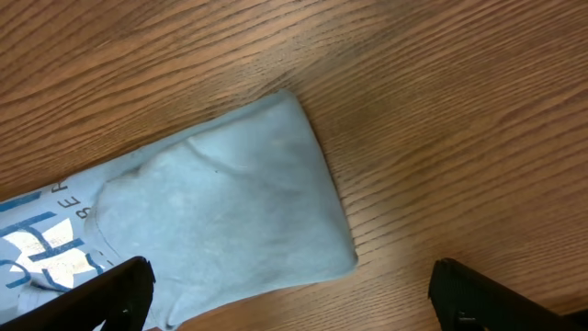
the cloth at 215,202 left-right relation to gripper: left
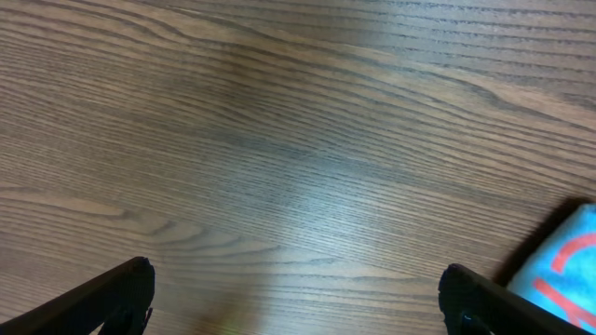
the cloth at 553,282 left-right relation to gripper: right
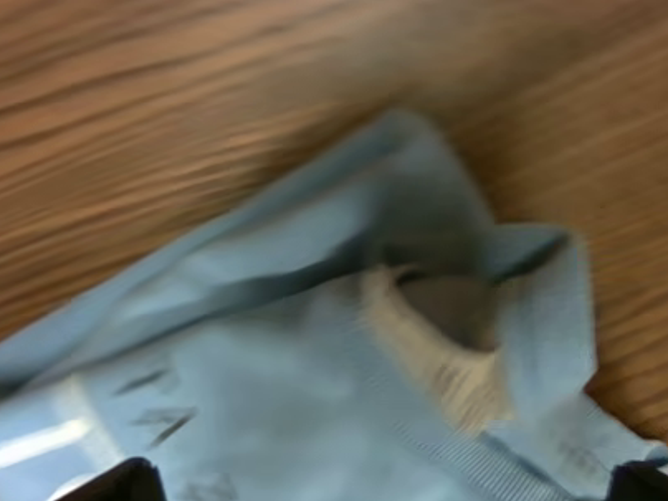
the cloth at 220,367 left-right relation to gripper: left
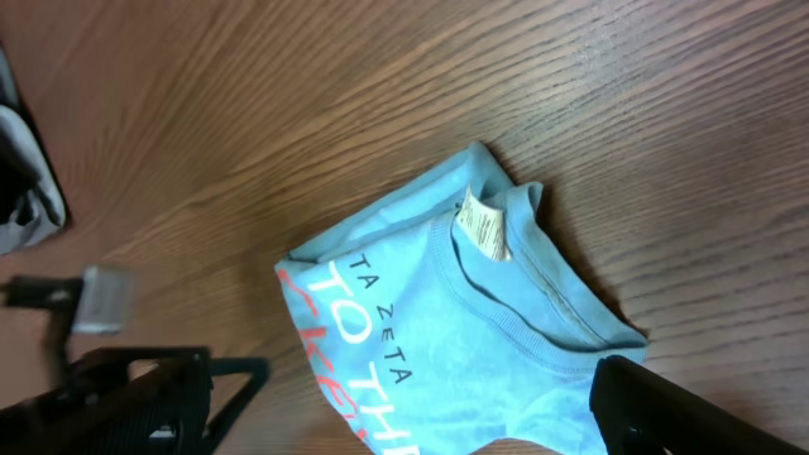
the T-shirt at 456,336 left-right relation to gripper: right
